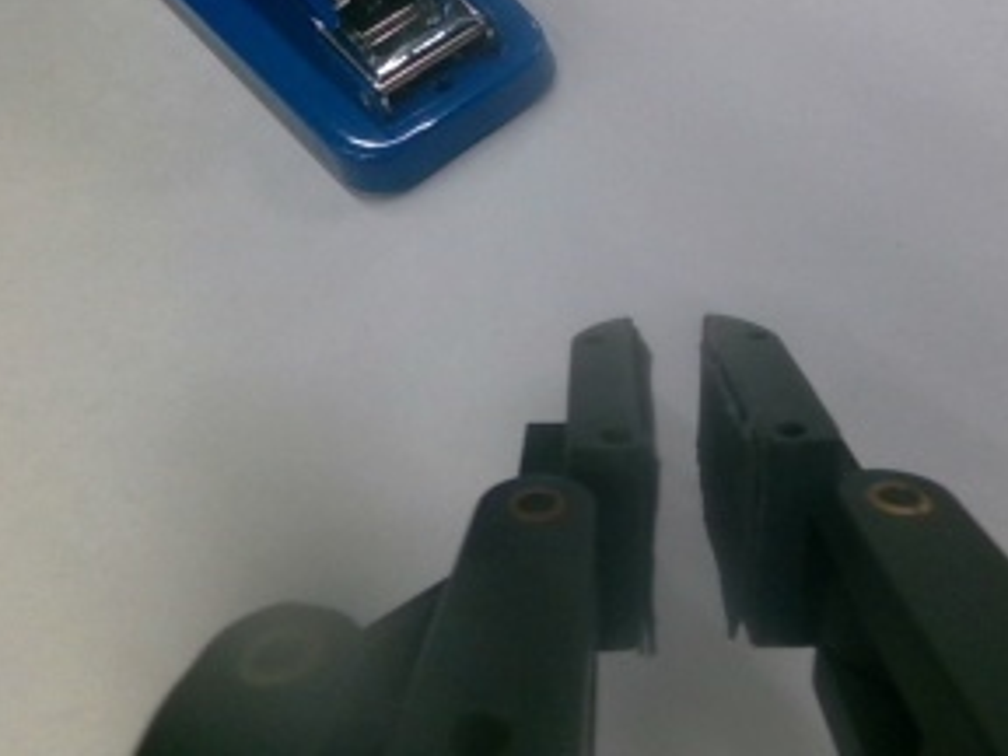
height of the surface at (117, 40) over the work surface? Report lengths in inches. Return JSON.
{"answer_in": 0.0}
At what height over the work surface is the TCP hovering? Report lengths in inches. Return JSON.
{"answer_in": 0.7}
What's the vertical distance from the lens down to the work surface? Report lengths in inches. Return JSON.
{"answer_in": 4.9}
